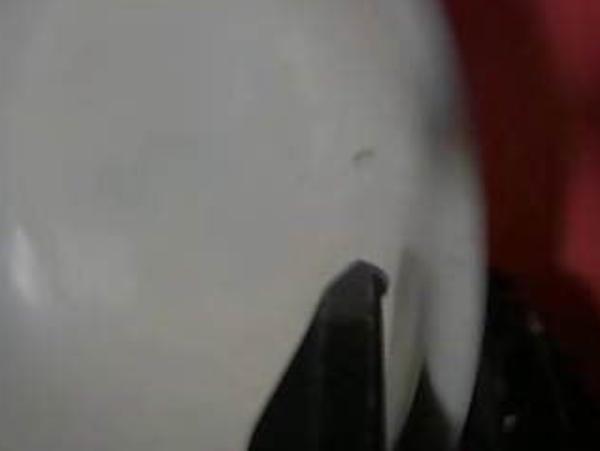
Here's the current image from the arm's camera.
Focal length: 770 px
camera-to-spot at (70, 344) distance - 16.5 centimeters.
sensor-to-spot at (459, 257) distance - 8.1 centimeters.
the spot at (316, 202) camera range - 12.8 centimeters.
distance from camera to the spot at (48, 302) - 16.7 centimeters.
